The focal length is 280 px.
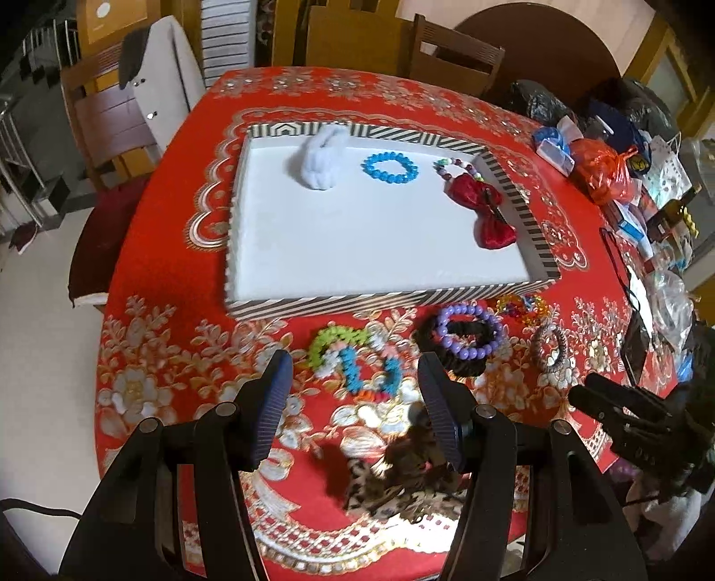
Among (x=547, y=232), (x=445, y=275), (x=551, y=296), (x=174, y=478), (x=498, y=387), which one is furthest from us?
(x=547, y=232)

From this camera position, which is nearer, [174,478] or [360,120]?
[174,478]

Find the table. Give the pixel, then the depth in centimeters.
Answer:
(178, 339), 18.5 centimeters

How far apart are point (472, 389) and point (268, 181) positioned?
285 millimetres

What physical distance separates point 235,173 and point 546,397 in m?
0.416

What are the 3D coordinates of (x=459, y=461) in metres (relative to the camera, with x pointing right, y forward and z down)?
(0.030, 0.065, 0.049)

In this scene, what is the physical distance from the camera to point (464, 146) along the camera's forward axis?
0.330m

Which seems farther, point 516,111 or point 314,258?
point 516,111

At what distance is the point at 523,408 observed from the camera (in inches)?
8.28

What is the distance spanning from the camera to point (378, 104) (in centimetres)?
40.2

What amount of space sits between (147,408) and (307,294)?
16.5 cm

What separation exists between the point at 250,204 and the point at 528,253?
31.9cm

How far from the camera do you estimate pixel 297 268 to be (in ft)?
0.751

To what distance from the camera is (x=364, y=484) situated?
0.130 meters

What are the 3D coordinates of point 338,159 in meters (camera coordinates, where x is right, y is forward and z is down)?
(-0.016, 0.258, -0.136)

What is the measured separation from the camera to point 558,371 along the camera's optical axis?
235mm

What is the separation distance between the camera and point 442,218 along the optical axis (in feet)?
0.946

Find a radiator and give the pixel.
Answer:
(225, 40)

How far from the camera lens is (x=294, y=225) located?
0.247 m

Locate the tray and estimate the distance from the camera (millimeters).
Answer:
(380, 299), 204 millimeters
